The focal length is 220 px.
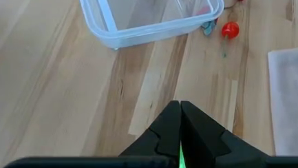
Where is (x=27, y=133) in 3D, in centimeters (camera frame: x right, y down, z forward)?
(-13.1, 5.3, 25.1)

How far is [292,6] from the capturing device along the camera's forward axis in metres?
0.379

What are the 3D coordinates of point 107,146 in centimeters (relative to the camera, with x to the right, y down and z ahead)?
(-4.7, 7.0, 25.9)

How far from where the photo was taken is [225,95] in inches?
11.91

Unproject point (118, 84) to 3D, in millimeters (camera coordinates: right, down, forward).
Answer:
(-38, 0, 283)

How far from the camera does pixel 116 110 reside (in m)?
0.273

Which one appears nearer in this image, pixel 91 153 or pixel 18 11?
pixel 91 153

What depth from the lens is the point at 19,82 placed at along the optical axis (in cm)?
26.5

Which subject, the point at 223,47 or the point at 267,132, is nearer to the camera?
the point at 267,132

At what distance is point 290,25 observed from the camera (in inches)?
14.31

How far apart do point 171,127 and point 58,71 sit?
233 mm

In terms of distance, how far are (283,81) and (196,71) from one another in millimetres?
138

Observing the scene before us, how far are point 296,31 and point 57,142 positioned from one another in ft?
1.312

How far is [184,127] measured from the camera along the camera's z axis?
86mm

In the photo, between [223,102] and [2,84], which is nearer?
[2,84]

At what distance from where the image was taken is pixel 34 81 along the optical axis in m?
0.268

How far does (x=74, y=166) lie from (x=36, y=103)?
10.01 inches

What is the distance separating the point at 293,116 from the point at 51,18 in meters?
0.357

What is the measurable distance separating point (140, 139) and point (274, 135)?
0.290 meters

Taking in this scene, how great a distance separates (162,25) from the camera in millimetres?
264

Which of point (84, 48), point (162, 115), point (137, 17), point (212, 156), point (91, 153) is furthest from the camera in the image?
point (137, 17)

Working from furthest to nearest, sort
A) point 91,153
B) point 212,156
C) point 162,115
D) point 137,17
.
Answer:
point 137,17 → point 91,153 → point 162,115 → point 212,156

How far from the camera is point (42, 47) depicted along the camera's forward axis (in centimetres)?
28.2
